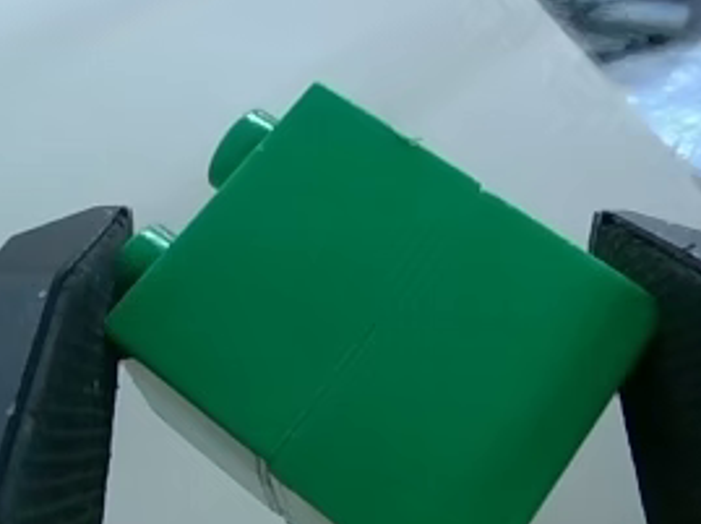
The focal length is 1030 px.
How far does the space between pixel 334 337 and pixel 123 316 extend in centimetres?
1.9

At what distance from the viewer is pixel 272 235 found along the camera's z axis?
93 mm

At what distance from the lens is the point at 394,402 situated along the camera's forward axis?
8.8 centimetres

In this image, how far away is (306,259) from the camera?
9.2 cm

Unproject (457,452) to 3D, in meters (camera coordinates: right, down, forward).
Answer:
(0.009, 0.016, 0.087)

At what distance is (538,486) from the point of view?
8.7cm

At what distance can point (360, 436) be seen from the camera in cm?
8.7

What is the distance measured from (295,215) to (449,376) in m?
0.020

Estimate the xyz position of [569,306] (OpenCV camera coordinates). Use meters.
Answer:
(0.019, 0.004, 0.090)

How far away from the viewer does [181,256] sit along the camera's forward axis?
3.63 inches

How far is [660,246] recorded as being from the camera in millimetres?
94

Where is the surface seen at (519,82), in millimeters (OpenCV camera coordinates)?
(51, -55, 312)

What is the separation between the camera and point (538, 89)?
30.9cm

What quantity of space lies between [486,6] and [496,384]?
0.905 ft

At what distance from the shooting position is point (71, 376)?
0.259ft
